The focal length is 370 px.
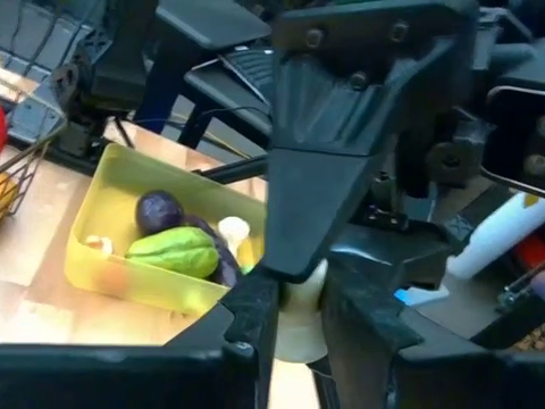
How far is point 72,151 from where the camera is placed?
45.3 centimetres

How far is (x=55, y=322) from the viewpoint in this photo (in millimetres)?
319

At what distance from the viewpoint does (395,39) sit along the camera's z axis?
10.7cm

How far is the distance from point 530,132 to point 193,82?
2.280ft

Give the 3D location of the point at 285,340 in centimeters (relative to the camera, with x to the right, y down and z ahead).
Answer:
(0.3, 3.7, 10.1)

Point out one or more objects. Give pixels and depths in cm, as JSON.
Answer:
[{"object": "yellow tray", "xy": [101, 227], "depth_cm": 42.4}, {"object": "small pale garlic", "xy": [300, 305], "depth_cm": 9.6}, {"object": "eggplant", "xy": [160, 211], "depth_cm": 43.9}]

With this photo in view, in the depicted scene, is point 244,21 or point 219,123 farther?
point 244,21

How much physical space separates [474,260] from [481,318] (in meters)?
0.44

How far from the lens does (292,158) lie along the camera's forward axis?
108 millimetres

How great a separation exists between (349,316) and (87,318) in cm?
33.9

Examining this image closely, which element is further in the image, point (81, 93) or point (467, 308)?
point (467, 308)

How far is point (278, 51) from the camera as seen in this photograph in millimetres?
121

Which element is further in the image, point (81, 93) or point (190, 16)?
point (190, 16)

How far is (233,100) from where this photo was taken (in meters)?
0.77

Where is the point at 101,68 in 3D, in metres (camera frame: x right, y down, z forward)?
(-0.188, -0.149, 0.395)

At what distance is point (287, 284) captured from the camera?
0.10 m

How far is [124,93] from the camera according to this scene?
0.43 meters
